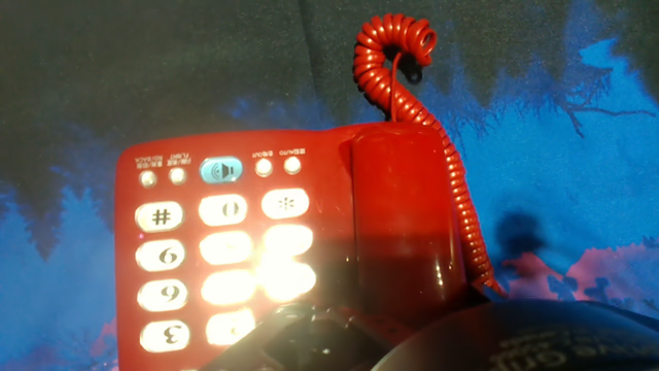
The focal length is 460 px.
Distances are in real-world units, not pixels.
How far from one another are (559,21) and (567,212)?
0.367 ft

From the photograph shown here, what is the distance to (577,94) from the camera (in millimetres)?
274

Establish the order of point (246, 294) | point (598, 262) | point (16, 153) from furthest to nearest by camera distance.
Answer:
point (598, 262)
point (16, 153)
point (246, 294)

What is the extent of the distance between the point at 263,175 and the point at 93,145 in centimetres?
10.2

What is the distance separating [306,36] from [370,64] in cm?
4.1

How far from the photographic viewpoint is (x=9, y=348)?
0.255m

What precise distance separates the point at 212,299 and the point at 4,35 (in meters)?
0.186

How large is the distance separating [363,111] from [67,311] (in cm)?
19.8

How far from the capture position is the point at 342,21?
0.264 m

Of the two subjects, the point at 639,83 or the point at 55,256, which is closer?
the point at 55,256

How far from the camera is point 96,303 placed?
0.257 m

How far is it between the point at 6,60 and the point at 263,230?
172 mm

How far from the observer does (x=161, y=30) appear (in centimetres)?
25.8

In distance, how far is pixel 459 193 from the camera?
256 mm

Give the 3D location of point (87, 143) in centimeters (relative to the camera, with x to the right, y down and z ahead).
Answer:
(-13.6, -2.4, 25.6)

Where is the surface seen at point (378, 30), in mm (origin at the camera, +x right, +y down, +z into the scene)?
(22, -83, 246)

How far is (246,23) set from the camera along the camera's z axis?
0.260m

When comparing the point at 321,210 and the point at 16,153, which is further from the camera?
the point at 16,153

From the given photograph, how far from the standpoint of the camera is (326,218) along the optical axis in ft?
0.747

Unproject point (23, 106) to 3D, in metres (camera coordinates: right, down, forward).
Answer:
(-0.170, -0.044, 0.254)

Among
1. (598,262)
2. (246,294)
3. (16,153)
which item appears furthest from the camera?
(598,262)

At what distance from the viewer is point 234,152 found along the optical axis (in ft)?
0.761

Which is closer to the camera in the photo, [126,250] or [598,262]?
[126,250]
